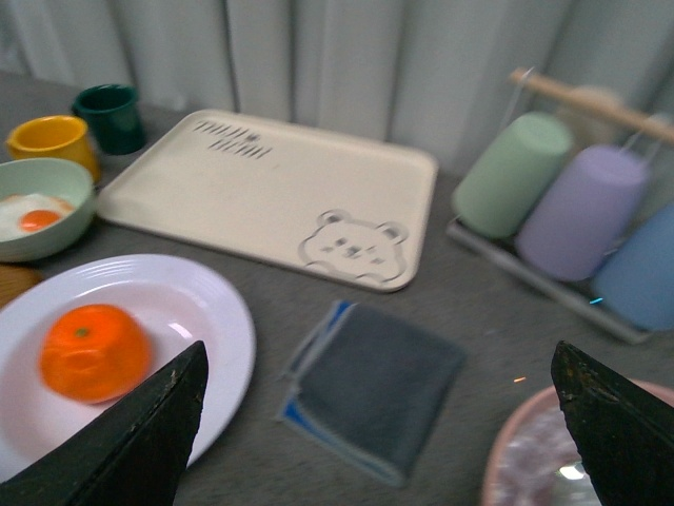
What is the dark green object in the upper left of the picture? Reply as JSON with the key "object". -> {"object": "cup"}
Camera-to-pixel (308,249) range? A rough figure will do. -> About 0.47 meters.
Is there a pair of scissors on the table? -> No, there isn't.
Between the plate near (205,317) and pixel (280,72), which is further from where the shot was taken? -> Pixel (280,72).
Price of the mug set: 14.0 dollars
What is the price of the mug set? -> 14.0 dollars
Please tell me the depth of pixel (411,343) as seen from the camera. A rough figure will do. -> About 0.37 meters.
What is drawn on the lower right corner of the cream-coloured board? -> It has a simple outline drawing of a bear's face.
